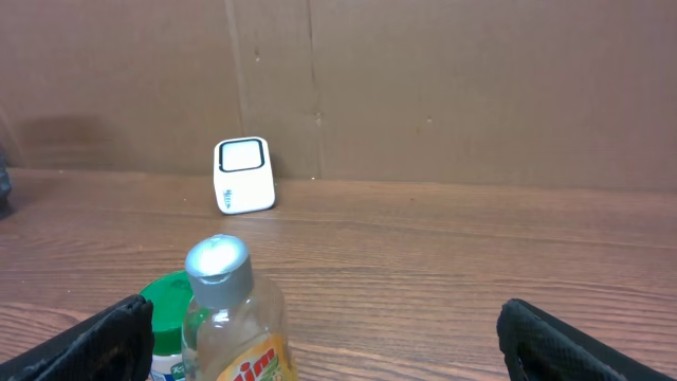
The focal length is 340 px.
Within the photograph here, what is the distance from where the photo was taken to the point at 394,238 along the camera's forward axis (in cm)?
46.1

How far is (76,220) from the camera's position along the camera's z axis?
0.551m

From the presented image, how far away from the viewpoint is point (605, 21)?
0.465m

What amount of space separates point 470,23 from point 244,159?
40.1 cm

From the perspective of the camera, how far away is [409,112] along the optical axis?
574mm

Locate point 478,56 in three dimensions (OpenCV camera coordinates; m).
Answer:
(0.217, -0.201, 0.516)

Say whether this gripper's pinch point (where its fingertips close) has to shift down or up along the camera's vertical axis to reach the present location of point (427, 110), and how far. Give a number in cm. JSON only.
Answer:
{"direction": "up", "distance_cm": 16.4}

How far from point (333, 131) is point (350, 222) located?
19.1 cm

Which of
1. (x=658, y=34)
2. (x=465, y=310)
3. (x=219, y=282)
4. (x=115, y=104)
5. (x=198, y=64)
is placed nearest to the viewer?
(x=219, y=282)

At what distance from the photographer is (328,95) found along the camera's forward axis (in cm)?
59.2

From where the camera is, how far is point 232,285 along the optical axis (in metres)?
0.166

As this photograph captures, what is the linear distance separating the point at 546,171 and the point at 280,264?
17.96 inches

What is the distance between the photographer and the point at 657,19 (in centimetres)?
45.4

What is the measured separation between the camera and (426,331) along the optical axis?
0.318 m

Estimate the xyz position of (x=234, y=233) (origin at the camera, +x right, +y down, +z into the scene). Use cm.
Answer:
(-14.5, 6.4, 49.2)

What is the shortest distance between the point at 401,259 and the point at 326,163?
0.282 meters

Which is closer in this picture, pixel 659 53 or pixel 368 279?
pixel 368 279

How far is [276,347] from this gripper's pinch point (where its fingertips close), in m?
0.116

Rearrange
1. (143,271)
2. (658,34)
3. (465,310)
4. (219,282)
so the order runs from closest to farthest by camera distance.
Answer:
(219,282)
(465,310)
(143,271)
(658,34)

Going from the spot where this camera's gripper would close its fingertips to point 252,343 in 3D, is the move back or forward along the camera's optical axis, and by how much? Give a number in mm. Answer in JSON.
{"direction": "forward", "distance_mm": 83}

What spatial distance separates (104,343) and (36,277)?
47.5cm

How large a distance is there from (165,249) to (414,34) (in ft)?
1.568

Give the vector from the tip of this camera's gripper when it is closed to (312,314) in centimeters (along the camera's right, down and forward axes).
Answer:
(-2.3, 9.2, 25.0)

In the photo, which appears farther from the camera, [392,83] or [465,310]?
[392,83]

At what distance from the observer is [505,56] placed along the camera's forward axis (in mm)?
509

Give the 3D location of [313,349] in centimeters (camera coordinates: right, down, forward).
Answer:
(-2.0, 14.4, 30.6)

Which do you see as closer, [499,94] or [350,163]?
[499,94]
